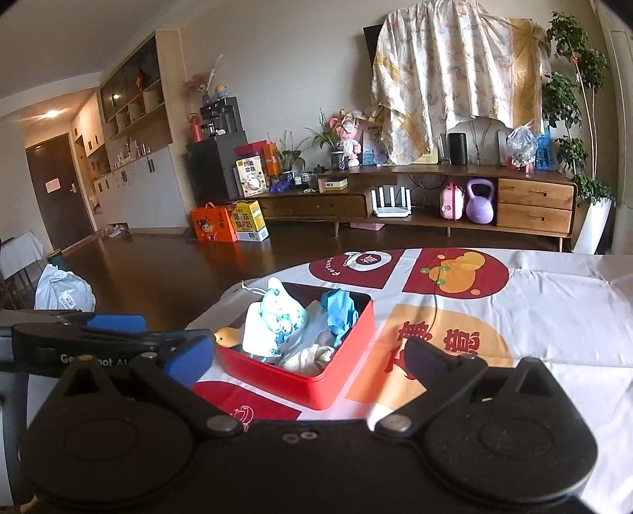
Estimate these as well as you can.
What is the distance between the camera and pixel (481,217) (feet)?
5.0 feet.
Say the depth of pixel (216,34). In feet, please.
6.6 feet.
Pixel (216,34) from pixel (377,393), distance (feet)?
10.1 feet.
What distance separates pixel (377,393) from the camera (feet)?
1.1 feet.
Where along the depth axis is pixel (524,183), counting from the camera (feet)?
4.2 feet.
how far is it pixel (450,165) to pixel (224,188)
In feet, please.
5.9 feet.
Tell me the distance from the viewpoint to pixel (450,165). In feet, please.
5.5 feet.
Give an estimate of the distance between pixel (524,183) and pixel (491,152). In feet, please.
1.4 feet.
